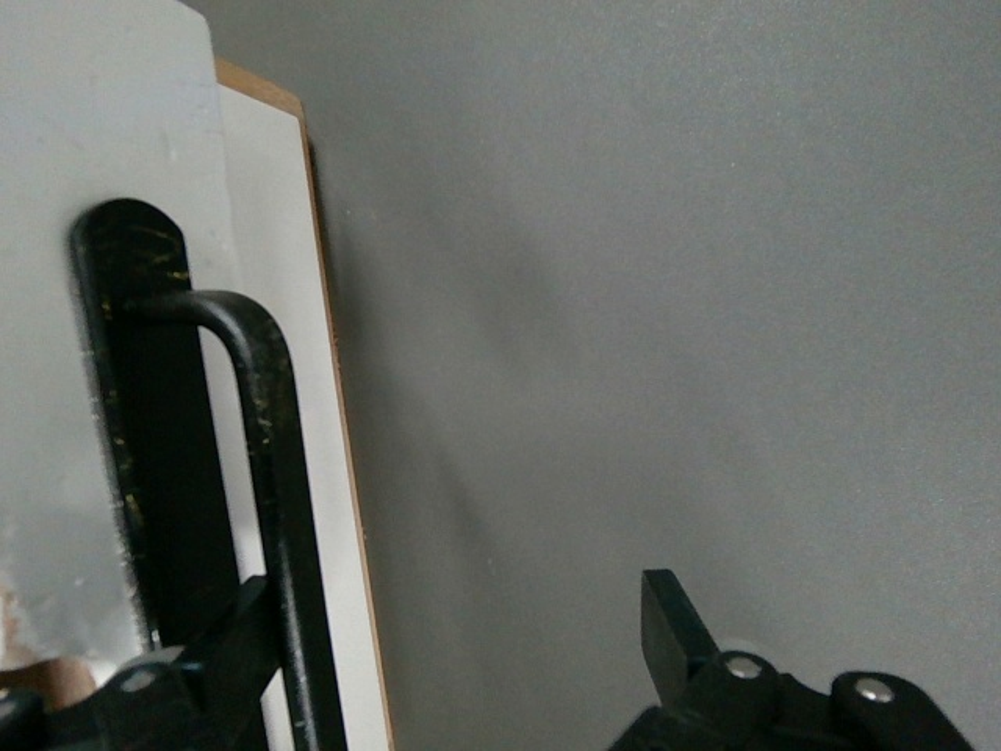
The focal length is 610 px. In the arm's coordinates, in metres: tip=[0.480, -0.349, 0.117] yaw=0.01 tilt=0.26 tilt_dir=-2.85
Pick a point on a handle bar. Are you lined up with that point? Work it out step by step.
Handle bar: pixel (282, 471)
Going straight down, the gripper lands at: (549, 472)
Offset right in the image ≈ -0.029 m
Offset up in the image ≈ 0.048 m
Image right, in the arm's axes = (cos(yaw), sin(yaw)) = (cos(0.01), sin(0.01)) = (1.000, 0.010)
Image up, in the arm's axes = (-sin(yaw), cos(yaw)) = (-0.010, 1.000)
Move = offset right · image right + offset up · image up = -0.029 · (1.000, 0.010) + 0.048 · (-0.010, 1.000) = (-0.029, 0.048) m
New position = tip + move = (0.480, -0.349) + (-0.029, 0.048) = (0.451, -0.301) m
Distance to move = √((-0.029)² + 0.048²) = 0.056 m
Lined up (within 0.02 m)? 0.056 ≥ 0.02, so no
